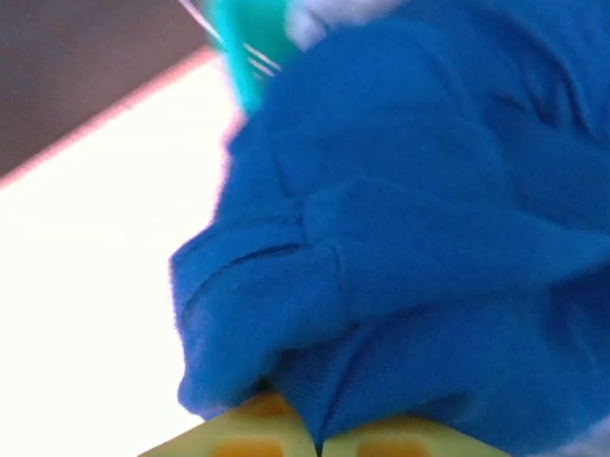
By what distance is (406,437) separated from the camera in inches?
2.77

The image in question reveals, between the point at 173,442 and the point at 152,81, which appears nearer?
the point at 173,442

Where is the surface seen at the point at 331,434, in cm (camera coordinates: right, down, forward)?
(0.4, 2.9, 7.1)

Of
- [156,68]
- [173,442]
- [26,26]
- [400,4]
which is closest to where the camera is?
[173,442]

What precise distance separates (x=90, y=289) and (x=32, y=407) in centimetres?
10.0

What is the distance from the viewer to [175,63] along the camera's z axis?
1.335 feet

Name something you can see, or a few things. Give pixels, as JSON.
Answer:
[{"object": "blue t-shirt", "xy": [440, 207]}]

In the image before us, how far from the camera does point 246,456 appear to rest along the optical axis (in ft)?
0.235

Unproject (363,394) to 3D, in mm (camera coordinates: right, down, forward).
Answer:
(9, 25, 77)

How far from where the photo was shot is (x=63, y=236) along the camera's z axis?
0.413 metres

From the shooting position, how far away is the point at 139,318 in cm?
37.3

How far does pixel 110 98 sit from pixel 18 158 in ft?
0.328

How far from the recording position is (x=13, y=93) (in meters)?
0.370

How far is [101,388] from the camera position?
1.221 feet

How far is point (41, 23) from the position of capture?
1.083 feet

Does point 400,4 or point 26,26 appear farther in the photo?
point 26,26

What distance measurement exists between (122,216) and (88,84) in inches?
4.17

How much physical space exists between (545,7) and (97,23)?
28.3 cm
